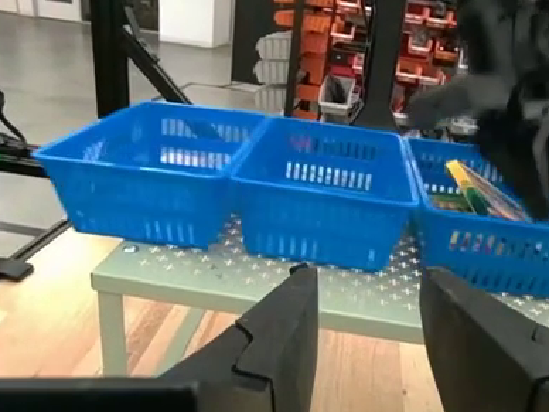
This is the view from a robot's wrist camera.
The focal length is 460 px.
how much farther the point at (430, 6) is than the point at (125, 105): 1338 millimeters
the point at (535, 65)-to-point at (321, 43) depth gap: 2059 millimeters
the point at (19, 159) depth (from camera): 751 millimeters
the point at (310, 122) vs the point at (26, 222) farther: The point at (26, 222)
